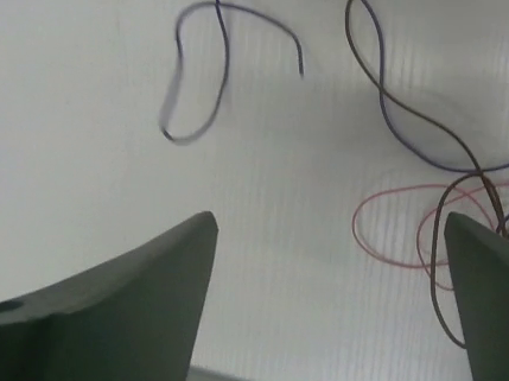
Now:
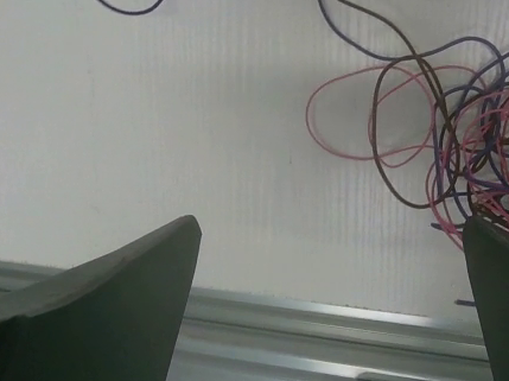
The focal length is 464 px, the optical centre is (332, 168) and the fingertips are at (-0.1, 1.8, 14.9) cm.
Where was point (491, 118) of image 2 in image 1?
out of view
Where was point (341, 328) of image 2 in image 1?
out of view
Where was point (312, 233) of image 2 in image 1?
[347, 335]
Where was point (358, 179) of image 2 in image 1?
[402, 287]
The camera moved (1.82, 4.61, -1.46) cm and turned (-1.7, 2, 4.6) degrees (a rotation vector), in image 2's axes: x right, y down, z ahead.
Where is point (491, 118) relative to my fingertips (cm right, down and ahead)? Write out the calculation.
Match in image 1: out of view, so can't triangulate
Depth by eye ≈ 23.0 cm
Right of the camera = (x - centre x) * depth / focal length = (491 - 332) * 23.0 / 464 = 7.9 cm
Down from the camera = (y - centre y) * depth / focal length = (118 - 168) * 23.0 / 464 = -2.5 cm
Offset = (right, down, depth) - fingertips = (7.9, -2.5, 23.0) - (-0.1, 1.8, 14.9) = (8.0, -4.3, 8.1) cm
Would the fingertips close on that exact spot? no
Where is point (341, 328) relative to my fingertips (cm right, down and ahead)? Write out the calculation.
Match in image 1: out of view, so can't triangulate
Depth by eye ≈ 29.1 cm
Right of the camera = (x - centre x) * depth / focal length = (341 - 332) * 29.1 / 464 = 0.6 cm
Down from the camera = (y - centre y) * depth / focal length = (328 - 168) * 29.1 / 464 = 10.0 cm
Offset = (right, down, depth) - fingertips = (0.6, 10.0, 29.1) - (-0.1, 1.8, 14.9) = (0.7, 8.2, 14.2) cm
Would the fingertips close on that exact spot? no
